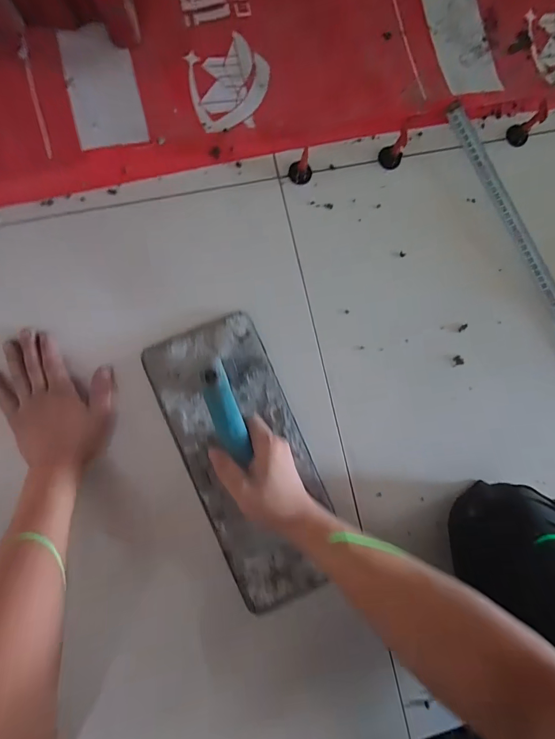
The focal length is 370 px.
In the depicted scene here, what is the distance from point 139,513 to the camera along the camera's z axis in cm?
46.4

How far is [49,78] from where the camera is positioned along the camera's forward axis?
44.6 cm

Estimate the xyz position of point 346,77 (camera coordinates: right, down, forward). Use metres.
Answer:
(0.093, -0.392, 0.497)

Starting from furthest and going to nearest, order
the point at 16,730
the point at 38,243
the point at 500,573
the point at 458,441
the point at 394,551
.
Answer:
the point at 458,441, the point at 38,243, the point at 500,573, the point at 394,551, the point at 16,730

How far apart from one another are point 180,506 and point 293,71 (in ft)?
1.961

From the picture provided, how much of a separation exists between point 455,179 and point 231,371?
400 millimetres

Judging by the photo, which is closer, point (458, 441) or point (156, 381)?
point (156, 381)

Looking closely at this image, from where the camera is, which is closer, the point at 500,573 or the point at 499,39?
the point at 500,573

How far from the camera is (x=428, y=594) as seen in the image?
1.035 feet

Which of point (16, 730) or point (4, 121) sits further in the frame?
point (4, 121)

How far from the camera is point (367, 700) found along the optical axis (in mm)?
467

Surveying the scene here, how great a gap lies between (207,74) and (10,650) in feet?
2.024

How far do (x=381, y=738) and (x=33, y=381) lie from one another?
601mm

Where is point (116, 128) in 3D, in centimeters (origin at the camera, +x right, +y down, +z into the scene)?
(-19.7, -29.4, 45.1)

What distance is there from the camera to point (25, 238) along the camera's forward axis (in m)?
0.445

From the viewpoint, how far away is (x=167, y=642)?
0.430 meters

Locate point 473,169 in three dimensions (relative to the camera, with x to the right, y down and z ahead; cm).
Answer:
(26.7, -27.3, 50.4)

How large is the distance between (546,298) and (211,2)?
593 mm

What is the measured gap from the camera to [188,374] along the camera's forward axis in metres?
0.449

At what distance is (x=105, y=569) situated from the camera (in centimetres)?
41.5

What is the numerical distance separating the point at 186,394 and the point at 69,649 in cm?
27.5

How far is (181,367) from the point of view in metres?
0.449

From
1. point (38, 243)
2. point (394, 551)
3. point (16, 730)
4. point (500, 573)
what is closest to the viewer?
point (16, 730)
